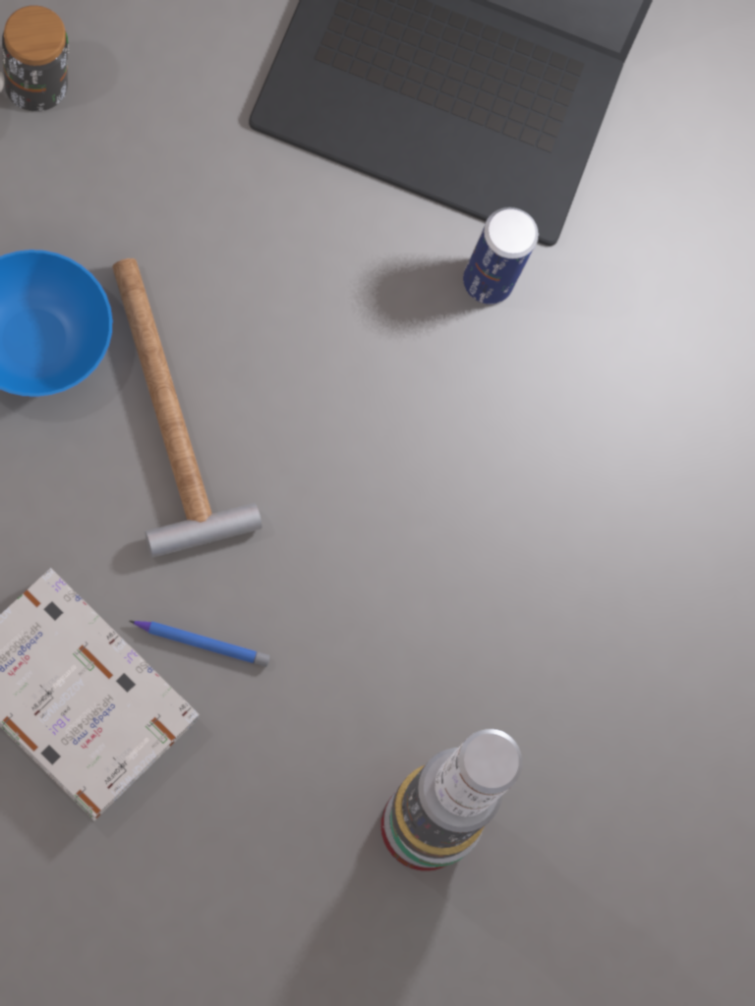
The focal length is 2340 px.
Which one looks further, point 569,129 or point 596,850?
point 569,129

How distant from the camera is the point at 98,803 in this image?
217.2 centimetres

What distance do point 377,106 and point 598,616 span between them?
0.58m

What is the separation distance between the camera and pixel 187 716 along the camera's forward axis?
220.5cm

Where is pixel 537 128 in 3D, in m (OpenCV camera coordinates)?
(0.166, -0.390, 2.437)

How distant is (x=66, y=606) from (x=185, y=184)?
0.46 m

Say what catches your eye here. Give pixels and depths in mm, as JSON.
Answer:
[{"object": "jar", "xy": [34, 58], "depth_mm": 2273}, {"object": "bowl", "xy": [49, 322], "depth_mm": 2319}]

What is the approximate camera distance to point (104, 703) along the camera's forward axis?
2.20 metres

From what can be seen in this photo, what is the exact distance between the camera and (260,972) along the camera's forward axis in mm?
2175

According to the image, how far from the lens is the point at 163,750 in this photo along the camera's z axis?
2.22 metres

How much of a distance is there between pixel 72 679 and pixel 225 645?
0.494 ft

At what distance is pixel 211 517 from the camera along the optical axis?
226.5 centimetres

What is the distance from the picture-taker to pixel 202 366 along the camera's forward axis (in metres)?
2.33

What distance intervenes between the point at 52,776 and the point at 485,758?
1.622ft

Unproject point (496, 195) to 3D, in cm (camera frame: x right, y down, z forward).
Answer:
(12.3, -31.7, 241.1)

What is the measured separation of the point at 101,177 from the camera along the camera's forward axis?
2373mm

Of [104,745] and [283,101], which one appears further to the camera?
[283,101]
